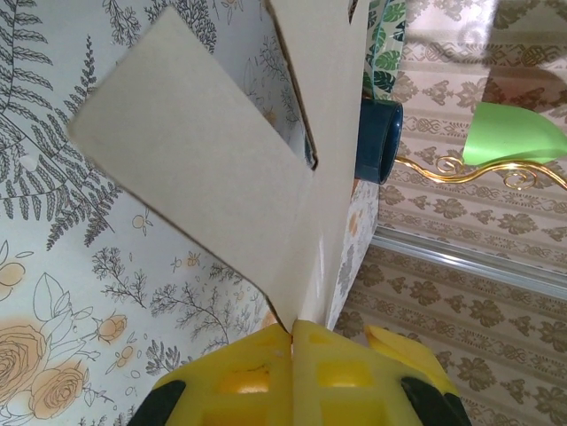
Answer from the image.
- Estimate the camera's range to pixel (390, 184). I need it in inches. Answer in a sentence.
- Relative to the camera, pixel (390, 184) sits at a depth of 31.6 inches.
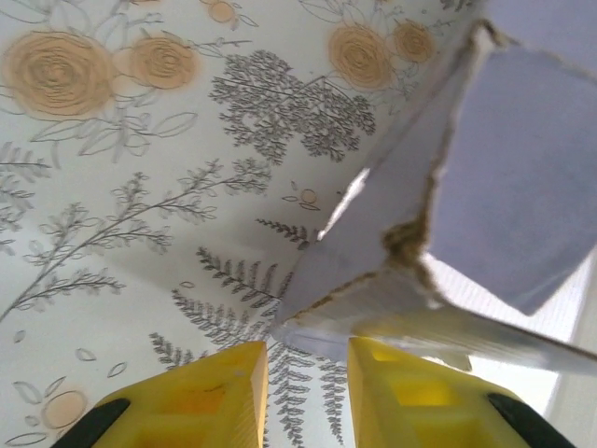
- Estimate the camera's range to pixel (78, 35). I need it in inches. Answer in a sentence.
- Relative to the camera, pixel (78, 35) sits at a depth of 6.1 inches.
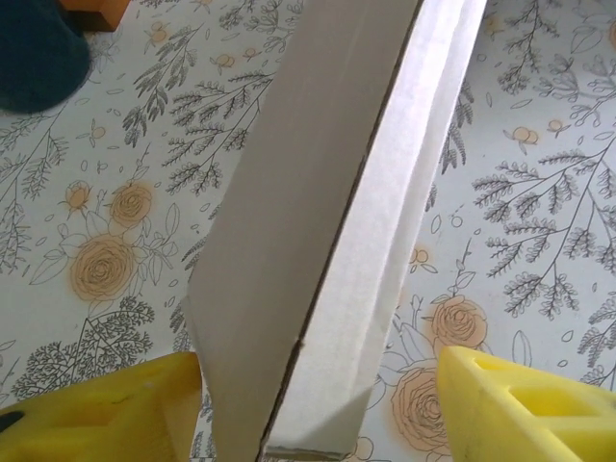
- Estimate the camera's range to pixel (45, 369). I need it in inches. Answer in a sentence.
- Relative to the camera, pixel (45, 369) sits at a depth of 7.9 inches.
